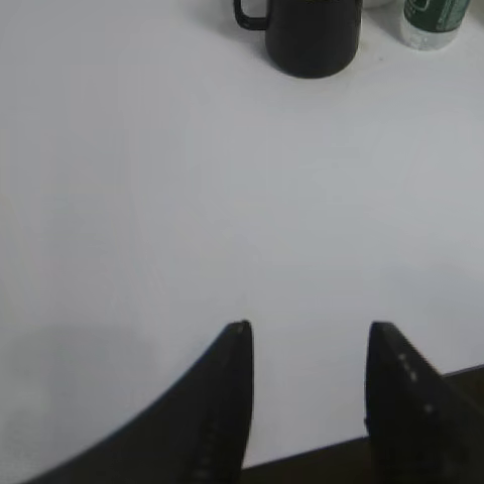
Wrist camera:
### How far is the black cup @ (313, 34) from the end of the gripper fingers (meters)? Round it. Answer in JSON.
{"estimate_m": 0.37}

